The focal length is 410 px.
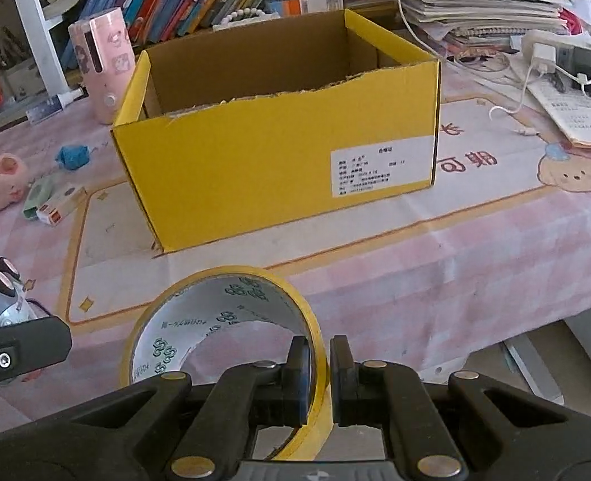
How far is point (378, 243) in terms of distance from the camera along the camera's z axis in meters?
0.323

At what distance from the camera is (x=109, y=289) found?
32.4 centimetres

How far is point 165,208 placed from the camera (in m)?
0.314

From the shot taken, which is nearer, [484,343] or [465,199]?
[465,199]

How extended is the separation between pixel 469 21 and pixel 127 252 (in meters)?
0.622

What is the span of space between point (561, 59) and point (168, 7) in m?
0.723

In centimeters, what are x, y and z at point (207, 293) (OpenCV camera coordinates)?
(-3.5, 2.1, 16.3)

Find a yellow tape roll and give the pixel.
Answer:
(224, 322)

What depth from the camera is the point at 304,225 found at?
1.140ft

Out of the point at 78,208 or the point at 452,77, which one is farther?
the point at 452,77

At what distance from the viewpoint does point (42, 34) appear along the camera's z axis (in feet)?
2.024

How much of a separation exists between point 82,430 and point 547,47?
690mm

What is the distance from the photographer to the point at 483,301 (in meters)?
0.349

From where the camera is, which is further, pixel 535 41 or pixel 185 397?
pixel 535 41

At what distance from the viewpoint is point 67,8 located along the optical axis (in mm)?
633

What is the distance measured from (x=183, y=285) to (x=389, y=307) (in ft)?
0.667

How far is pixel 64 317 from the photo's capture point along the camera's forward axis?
12.05 inches

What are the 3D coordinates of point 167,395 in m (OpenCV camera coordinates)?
(-0.026, 0.031, 0.079)
